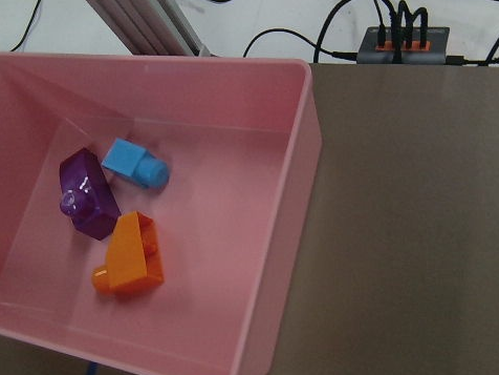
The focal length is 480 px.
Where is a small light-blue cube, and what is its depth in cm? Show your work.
Location: (128, 160)
Opposite edges: (110, 149), (167, 181)
Apparent size = √((167 − 110)² + (181 − 149)²) = 65 px
True size ≈ 6.2 cm
Depth = focal length × true size / apparent size = 480 × 6.2 / 65 = 45.8 cm
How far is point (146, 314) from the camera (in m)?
0.437
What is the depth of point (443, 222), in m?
0.388
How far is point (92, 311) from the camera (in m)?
0.453
